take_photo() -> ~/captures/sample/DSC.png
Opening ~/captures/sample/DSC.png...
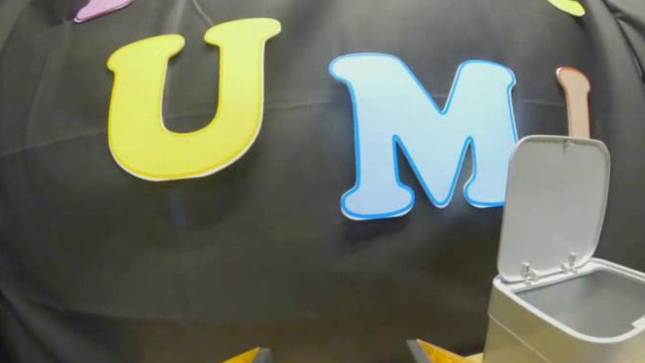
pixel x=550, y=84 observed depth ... 49cm.
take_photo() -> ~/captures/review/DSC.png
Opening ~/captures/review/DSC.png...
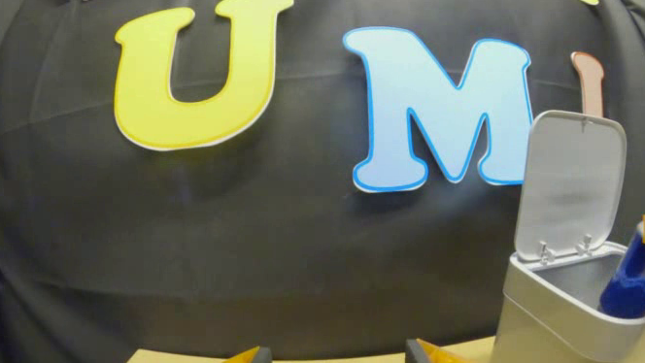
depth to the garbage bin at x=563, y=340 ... 19cm.
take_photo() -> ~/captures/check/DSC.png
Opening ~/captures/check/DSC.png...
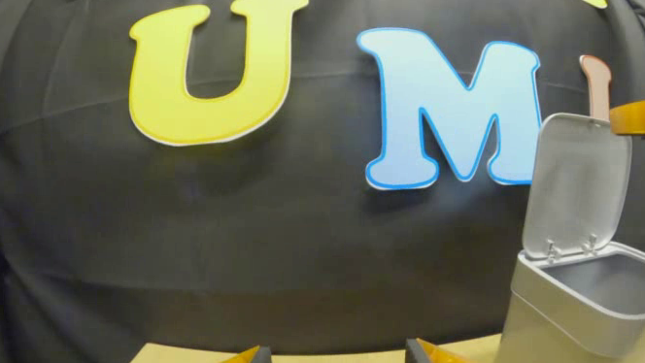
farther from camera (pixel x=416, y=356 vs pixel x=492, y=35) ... Pixel x=492, y=35.
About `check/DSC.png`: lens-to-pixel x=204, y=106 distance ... 46cm.
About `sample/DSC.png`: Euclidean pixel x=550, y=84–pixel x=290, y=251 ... 64cm.
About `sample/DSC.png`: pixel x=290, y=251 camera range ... 48cm.
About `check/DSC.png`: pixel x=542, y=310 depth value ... 25cm.
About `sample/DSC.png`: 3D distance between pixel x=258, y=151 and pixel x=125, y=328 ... 49cm.
